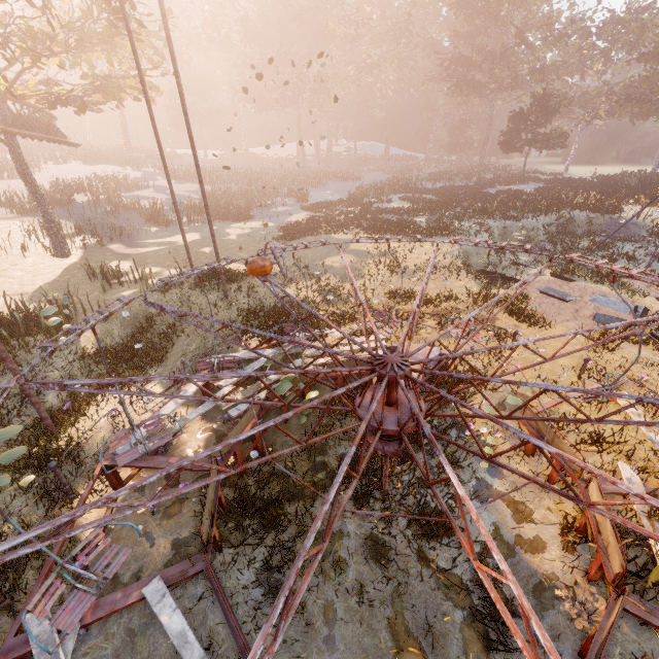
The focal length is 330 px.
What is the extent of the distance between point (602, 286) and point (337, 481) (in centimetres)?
1827

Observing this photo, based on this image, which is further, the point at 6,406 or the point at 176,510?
the point at 6,406

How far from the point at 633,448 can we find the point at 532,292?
31.3ft

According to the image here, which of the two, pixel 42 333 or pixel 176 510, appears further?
pixel 42 333

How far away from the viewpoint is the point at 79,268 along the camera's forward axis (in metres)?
18.7

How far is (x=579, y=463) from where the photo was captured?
316 cm

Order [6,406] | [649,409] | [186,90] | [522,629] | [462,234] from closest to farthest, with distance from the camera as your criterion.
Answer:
[522,629]
[649,409]
[6,406]
[462,234]
[186,90]

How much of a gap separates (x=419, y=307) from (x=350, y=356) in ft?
8.47

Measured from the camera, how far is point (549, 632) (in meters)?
5.02

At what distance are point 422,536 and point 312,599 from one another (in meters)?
2.19

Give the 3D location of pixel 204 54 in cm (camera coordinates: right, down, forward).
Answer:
(-1966, -4329, 5178)

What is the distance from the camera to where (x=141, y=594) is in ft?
16.0

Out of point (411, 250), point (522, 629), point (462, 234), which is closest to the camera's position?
point (522, 629)

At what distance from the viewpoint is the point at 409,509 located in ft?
20.8

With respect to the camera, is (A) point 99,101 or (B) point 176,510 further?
(A) point 99,101

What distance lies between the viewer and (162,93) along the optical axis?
22.2m

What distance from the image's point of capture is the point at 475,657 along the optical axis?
15.4 feet

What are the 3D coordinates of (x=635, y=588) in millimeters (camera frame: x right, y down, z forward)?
(4815, 4071, 5180)

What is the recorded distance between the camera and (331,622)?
5434 mm

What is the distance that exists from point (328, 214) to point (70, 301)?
20.3 m

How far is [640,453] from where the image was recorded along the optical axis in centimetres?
727

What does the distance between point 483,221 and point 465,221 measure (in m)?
2.10

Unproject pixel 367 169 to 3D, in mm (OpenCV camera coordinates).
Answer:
(7236, -30827, 63438)
